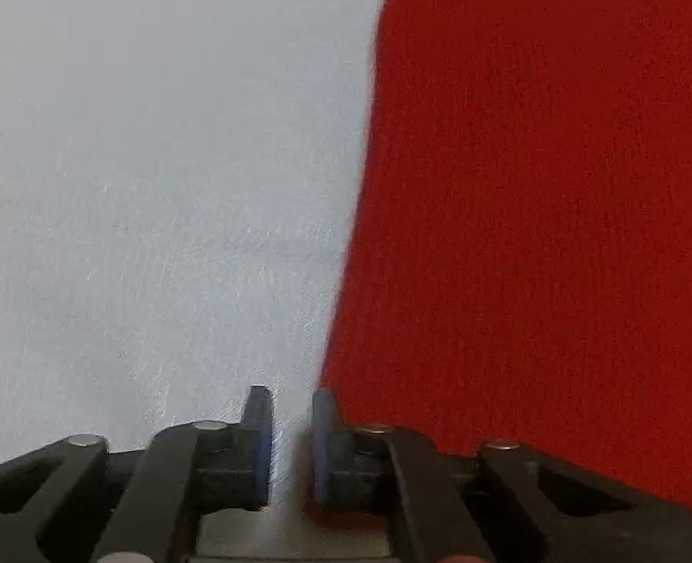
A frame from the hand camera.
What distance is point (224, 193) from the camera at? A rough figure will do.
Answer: 25 centimetres
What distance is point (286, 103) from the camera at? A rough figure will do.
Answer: 27 centimetres
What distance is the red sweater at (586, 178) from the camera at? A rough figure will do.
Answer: 28 centimetres
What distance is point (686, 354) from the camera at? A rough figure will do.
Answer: 26 centimetres
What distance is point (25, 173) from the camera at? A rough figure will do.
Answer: 24 centimetres
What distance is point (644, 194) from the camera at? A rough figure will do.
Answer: 29 centimetres
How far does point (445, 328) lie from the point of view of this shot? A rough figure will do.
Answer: 24 centimetres
